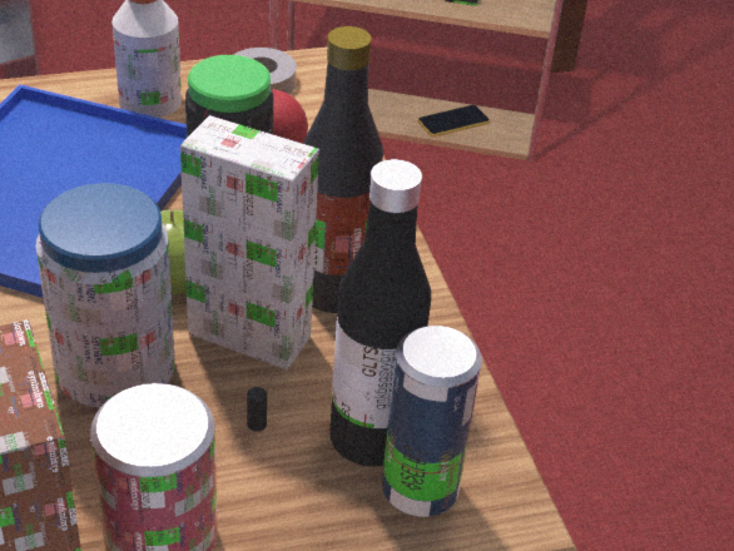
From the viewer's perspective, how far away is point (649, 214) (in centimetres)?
265.9

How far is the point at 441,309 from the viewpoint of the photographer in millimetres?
1000

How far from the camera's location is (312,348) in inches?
37.69

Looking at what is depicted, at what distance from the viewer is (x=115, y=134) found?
3.771 feet

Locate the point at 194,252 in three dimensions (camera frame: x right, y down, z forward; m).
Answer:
(-0.125, -0.017, 0.901)

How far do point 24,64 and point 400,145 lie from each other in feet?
2.728

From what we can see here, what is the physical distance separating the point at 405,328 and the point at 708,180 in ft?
6.944

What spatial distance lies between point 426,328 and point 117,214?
224mm

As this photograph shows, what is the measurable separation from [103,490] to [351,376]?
178mm

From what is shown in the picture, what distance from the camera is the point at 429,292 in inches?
31.42

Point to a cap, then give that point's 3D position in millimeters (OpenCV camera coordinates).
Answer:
[257,408], at (-77, 94, 874)

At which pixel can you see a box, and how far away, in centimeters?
(249,239), 87.0 centimeters

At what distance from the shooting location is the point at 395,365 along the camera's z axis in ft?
2.549

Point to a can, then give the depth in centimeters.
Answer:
(430,420), 77.4 centimeters

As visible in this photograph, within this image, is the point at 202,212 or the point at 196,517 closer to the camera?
the point at 196,517

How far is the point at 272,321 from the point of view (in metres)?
0.911

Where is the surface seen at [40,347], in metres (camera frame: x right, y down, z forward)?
(-0.248, 0.055, 0.940)

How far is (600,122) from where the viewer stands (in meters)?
2.915
